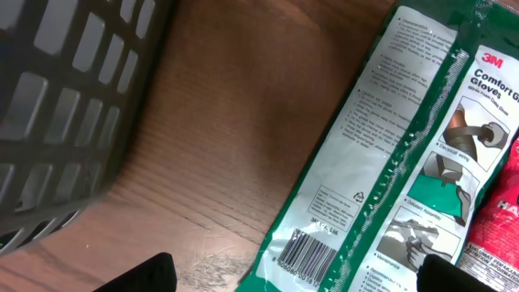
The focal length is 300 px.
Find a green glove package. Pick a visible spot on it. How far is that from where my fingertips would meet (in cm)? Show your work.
Where the fingertips would meet: pixel (291, 270), depth ~ 9.5 cm
Green glove package: pixel (459, 71), depth ~ 22.6 cm
Ahead = object depth - fingertip depth = 22.6 - 9.5 = 13.1 cm
Right of the fingertips ~ 12.7 cm
Down from the fingertips ~ -10.6 cm
Total distance = sqrt(ahead**2 + right**2 + down**2) = sqrt(13.1**2 + 12.7**2 + (-10.6)**2) = 21.1 cm
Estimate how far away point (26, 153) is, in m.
0.13
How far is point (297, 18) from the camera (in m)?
0.24
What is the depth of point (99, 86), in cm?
16.0
